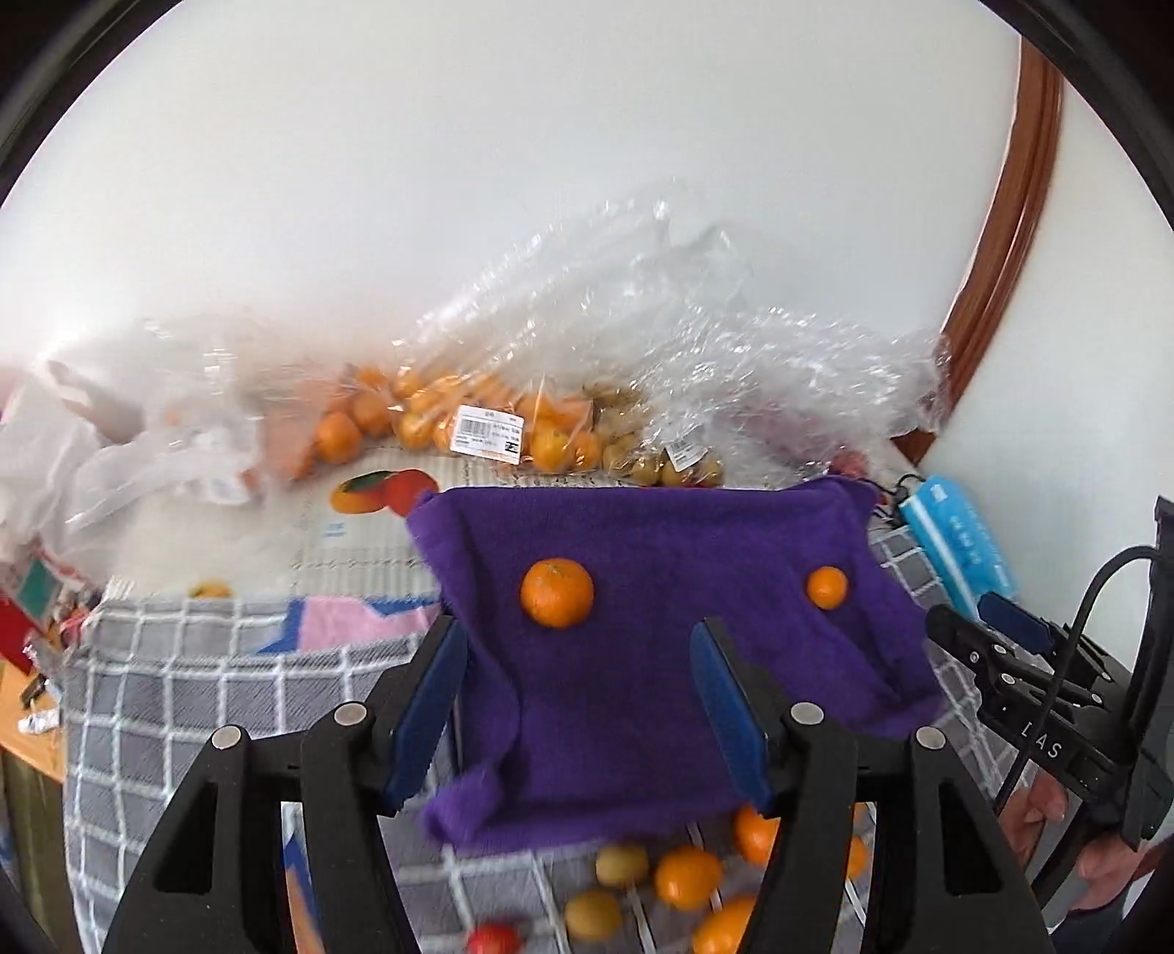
The real-world width of the larger orange at (x=557, y=593) is close to 43 mm.
Comparing the larger orange at (x=557, y=593) with the smaller orange at (x=827, y=587), the object at greater depth is the smaller orange.
Of the blue tissue pack and the purple towel, the camera is farther from the blue tissue pack.
